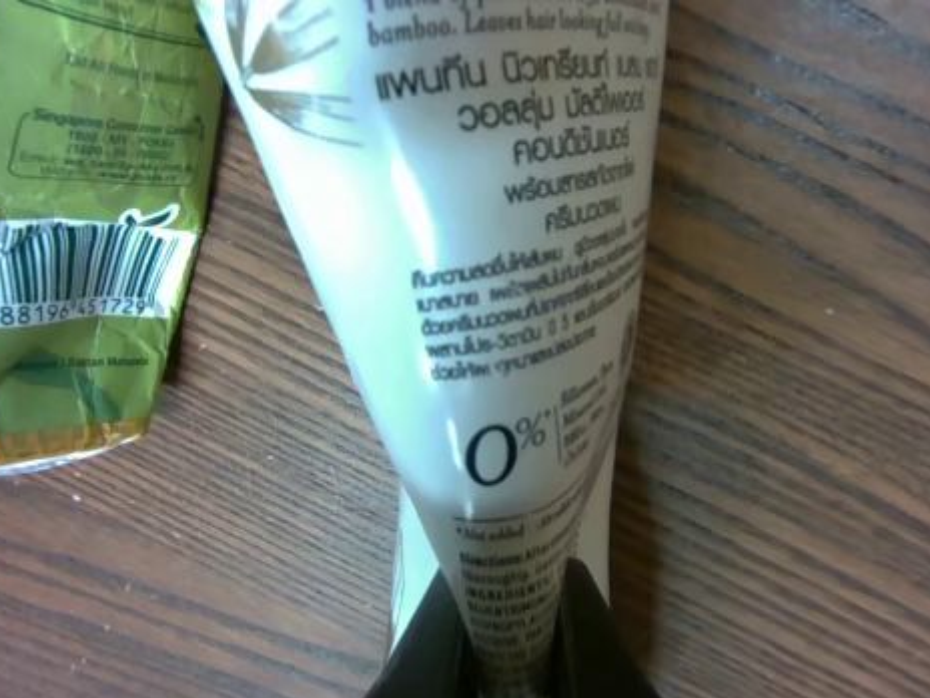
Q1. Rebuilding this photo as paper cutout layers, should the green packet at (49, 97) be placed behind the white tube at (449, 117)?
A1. Yes.

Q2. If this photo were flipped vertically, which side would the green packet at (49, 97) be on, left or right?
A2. Left.

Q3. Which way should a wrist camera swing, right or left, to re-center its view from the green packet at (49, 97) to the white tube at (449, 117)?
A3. Right.

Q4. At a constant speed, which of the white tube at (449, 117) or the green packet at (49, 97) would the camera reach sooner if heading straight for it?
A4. The white tube.

